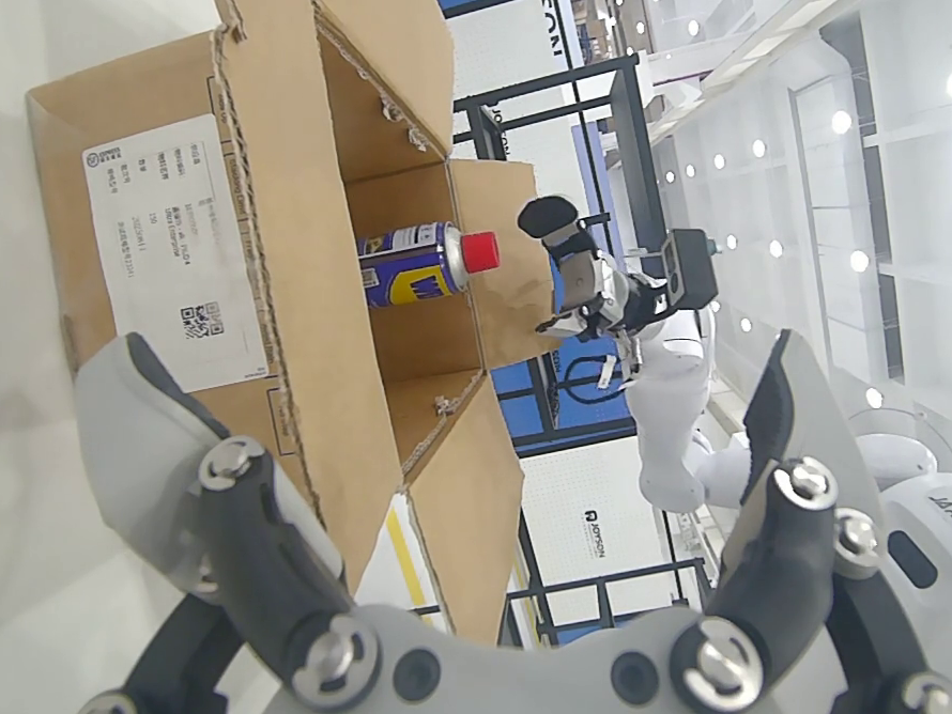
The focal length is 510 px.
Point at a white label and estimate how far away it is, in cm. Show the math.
Pixel: (170, 234)
Edges: (145, 133), (202, 389)
Span in pixels = sqrt((202 - 145)^2 + (389 - 133)^2) = 262 px
Actual span: about 12.7 cm
Distance = focal length * actual span / span in pixels = 510 * 12.7 / 262 = 24.7 cm
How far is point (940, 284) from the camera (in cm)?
431.6
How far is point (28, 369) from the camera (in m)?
0.22
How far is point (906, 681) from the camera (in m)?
0.07
